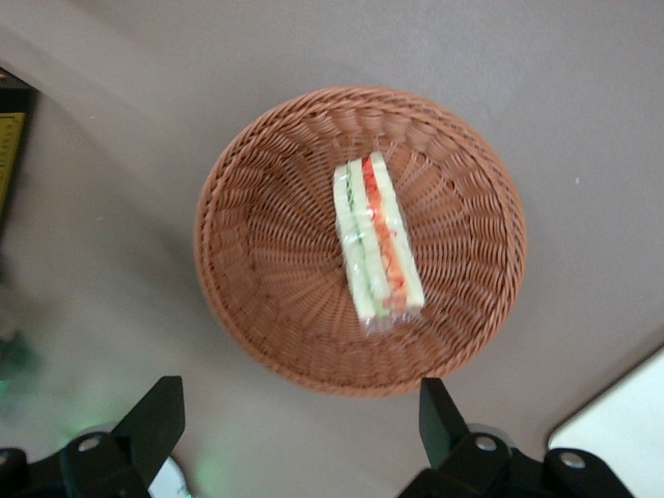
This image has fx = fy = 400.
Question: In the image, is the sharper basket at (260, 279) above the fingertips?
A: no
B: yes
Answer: B

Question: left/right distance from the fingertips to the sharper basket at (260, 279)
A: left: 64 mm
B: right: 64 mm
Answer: A

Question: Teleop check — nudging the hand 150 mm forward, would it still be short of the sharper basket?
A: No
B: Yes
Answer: B

